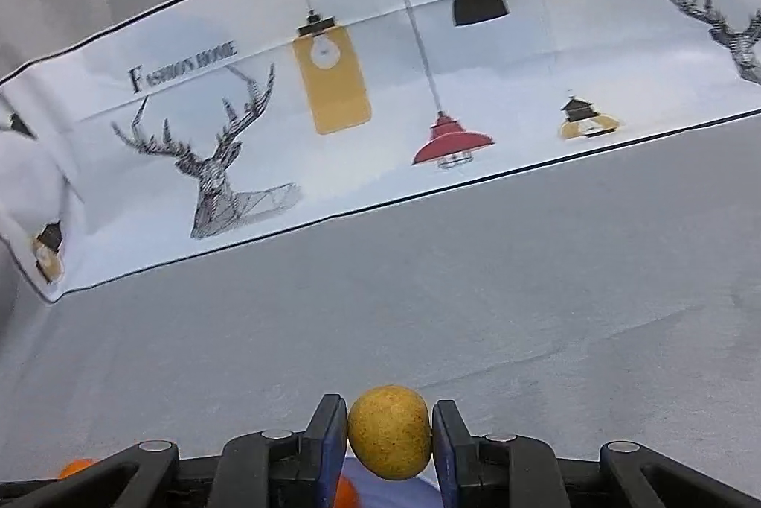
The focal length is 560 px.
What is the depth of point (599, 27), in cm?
51.7
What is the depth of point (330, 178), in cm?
55.4
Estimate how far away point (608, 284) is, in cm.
35.8
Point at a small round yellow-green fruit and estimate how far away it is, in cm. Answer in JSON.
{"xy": [389, 431], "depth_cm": 13.0}
